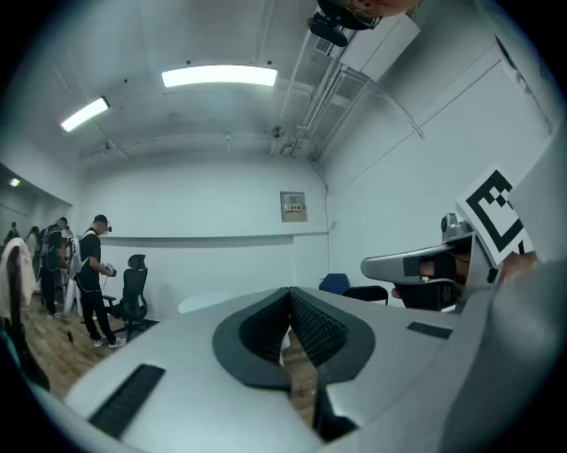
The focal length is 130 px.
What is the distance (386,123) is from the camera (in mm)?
1105

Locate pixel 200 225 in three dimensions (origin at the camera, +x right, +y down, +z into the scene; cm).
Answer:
(-126.0, 1.2, 179.2)

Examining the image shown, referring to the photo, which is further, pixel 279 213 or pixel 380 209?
pixel 279 213

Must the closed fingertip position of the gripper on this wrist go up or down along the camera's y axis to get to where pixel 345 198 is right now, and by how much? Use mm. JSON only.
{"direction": "up", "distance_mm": 452}

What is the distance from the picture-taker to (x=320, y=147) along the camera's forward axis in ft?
7.474

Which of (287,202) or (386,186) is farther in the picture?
(287,202)

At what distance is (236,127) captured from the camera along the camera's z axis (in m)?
1.837

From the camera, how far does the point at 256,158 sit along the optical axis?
7.494ft

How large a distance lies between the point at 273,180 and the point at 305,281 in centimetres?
179.8

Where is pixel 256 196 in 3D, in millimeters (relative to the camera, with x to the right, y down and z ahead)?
(-474, -450, 2126)

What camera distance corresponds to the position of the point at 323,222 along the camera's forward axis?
2345 mm

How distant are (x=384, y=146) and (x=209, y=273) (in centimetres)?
289.2

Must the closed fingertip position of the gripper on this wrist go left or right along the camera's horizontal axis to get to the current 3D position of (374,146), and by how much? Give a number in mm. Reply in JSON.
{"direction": "right", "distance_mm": 1098}

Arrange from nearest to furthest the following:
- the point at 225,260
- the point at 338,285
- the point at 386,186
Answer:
the point at 386,186, the point at 338,285, the point at 225,260

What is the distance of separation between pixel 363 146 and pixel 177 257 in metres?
3.146

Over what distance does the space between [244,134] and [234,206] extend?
1145 millimetres

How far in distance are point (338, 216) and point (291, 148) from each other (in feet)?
4.920

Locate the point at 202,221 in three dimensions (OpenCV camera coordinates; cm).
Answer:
(-124.1, -4.1, 181.0)

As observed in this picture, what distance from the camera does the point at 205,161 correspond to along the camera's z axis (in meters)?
2.015

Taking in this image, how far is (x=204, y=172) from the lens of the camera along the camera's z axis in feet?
6.464

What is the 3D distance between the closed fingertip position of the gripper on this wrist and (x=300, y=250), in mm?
2114

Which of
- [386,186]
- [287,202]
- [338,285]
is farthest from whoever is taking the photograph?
[287,202]

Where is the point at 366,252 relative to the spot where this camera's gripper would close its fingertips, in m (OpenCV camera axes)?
(1.038, 0.314, 1.454)

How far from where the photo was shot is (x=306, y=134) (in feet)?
6.689

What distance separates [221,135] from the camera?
1.789 metres

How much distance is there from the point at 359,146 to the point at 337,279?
186.0 cm

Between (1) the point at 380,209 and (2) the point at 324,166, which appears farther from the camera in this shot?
(2) the point at 324,166
